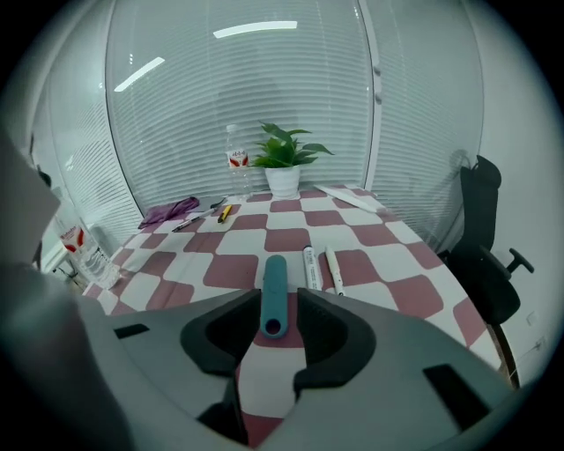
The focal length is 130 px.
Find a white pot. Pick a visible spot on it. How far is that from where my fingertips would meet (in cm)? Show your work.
Where the fingertips would meet: pixel (271, 285), depth ≈ 10.7 cm
White pot: pixel (283, 179), depth ≈ 35.2 cm
Forward = object depth - fingertip depth = 35.2 - 10.7 = 24.5 cm
Right of the fingertips ≈ 1.6 cm
Down from the fingertips ≈ -17.3 cm
Straight-line distance = √(forward² + right² + down²) = √(24.5² + 1.6² + (-17.3)²) = 30.0 cm
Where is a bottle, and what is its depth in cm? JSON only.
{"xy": [238, 158], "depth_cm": 35.0}
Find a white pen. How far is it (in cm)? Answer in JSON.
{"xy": [331, 259], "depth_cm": 18.6}
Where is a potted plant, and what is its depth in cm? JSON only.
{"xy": [283, 160], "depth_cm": 33.2}
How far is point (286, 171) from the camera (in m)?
0.336
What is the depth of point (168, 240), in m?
0.274
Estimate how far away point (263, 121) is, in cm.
37.8
